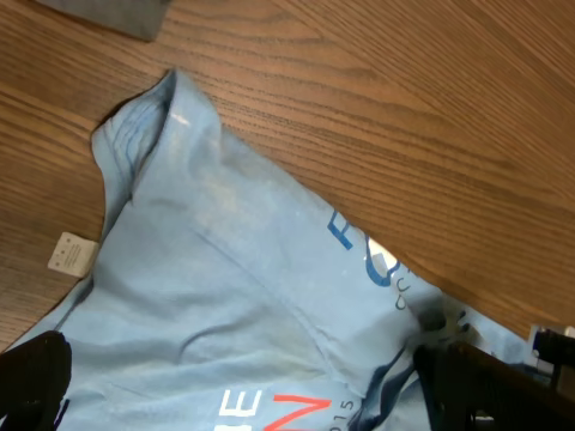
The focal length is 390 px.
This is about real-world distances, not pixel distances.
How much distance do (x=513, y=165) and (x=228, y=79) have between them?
29.8cm

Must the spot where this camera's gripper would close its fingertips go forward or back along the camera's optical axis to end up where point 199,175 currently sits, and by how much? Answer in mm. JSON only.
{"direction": "forward", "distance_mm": 149}

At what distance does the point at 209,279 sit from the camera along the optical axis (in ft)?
0.90

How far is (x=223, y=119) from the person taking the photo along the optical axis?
26.7 centimetres

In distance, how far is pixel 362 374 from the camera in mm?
354

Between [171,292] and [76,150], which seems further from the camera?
[171,292]

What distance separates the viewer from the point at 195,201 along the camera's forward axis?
25.0 cm

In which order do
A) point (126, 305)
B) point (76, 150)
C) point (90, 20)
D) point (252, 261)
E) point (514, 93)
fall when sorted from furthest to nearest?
1. point (514, 93)
2. point (252, 261)
3. point (126, 305)
4. point (76, 150)
5. point (90, 20)

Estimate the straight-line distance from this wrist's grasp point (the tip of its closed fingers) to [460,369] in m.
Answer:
0.05

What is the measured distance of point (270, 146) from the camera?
0.941 feet

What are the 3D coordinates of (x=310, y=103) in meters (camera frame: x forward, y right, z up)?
(0.294, 0.017, 0.084)

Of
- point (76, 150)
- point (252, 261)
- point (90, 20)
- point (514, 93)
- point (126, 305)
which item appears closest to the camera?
point (90, 20)

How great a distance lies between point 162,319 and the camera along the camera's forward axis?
26.5 cm

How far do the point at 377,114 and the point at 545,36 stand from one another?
19.7 cm

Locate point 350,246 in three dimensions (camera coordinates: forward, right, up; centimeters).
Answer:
(30.5, 4.8, -2.4)

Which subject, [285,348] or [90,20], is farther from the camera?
[285,348]

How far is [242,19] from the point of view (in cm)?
26.0

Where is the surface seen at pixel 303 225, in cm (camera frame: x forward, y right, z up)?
(28.1, 1.1, -0.7)

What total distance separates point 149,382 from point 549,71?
0.45 m

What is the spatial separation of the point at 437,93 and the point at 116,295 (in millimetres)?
302

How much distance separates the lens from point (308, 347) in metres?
0.32

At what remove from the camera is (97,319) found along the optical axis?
248mm

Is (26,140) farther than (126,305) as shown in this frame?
No

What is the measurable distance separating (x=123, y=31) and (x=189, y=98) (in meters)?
0.05

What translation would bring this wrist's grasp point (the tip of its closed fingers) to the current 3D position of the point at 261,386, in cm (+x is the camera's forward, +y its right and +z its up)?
(22.0, -1.3, -10.5)

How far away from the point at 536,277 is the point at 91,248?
0.46 m

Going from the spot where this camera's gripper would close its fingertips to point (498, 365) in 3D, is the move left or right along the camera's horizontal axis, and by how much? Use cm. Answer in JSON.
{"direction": "right", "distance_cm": 5.0}
